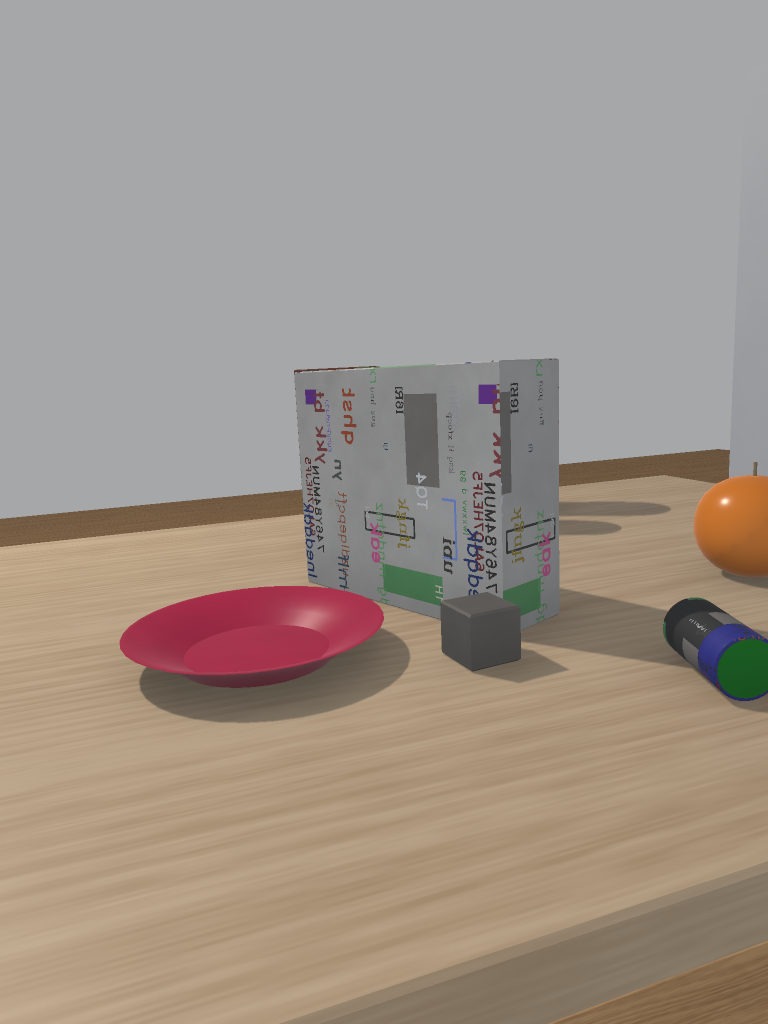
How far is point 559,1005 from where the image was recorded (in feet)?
0.707

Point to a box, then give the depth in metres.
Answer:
(433,482), 0.468 metres

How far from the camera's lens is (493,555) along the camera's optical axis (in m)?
0.441

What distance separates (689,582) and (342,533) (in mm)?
259

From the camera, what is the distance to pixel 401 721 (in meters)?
0.346

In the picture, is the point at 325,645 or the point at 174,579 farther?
the point at 174,579

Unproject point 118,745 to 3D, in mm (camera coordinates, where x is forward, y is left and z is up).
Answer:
(336, 122, -107)

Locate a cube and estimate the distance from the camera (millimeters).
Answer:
[480, 630], 396 millimeters

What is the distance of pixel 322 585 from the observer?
1.894ft

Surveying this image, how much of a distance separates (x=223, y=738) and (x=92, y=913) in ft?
0.367

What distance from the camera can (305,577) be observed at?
603mm

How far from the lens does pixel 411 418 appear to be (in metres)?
0.474

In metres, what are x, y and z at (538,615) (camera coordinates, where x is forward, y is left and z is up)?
(0.468, -0.099, -0.066)

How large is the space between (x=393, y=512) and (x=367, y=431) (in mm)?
59

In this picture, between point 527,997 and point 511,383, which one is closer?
point 527,997

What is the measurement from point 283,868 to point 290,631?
0.735 feet

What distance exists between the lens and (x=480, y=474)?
43.9cm

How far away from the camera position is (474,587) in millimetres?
457
